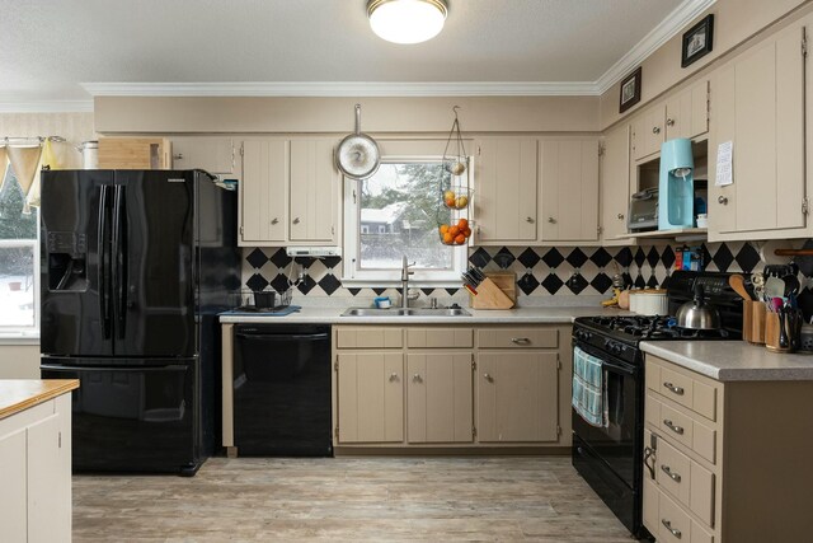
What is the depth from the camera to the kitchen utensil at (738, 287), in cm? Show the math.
Opposite edges: (734, 273), (744, 300)
True size across the view ≈ 13.7 cm
Apparent size = √((744 - 734)² + (300 - 273)²) = 29 px
Focal length ≈ 500 px
Distance from the camera = focal length × true size / apparent size = 500 × 13.7 / 29 = 236.2 cm
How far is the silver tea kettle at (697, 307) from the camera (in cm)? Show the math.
Opposite edges: (698, 283), (698, 331)
True size across the view ≈ 21.7 cm
Apparent size = 331 - 283 = 48 px
Distance from the camera = focal length × true size / apparent size = 500 × 21.7 / 48 = 226.0 cm
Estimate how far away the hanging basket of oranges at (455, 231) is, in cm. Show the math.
Opposite edges: (438, 231), (471, 231)
True size across the view ≈ 22.5 cm
Apparent size = 471 - 438 = 33 px
Distance from the camera = focal length × true size / apparent size = 500 × 22.5 / 33 = 340.9 cm
